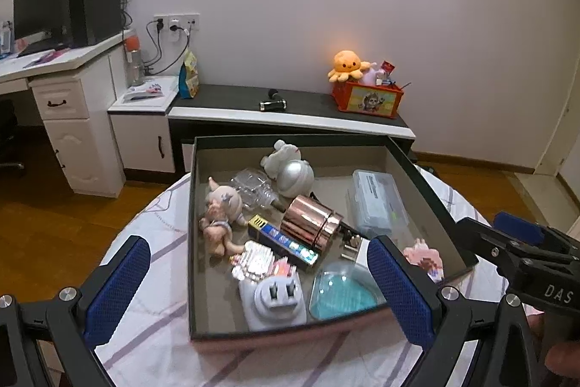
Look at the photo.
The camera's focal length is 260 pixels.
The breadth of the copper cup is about 0.05 m.
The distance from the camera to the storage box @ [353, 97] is 1.19 m.
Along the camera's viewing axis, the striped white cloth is 0.15 m out.
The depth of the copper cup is 0.24 m.
